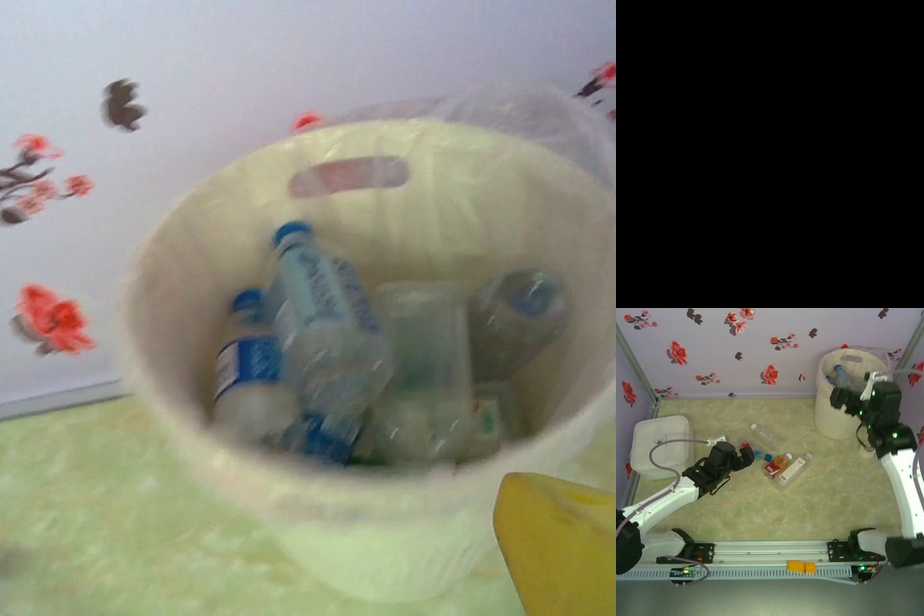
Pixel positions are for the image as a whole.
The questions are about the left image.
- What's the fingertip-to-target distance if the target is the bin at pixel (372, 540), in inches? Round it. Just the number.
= 8
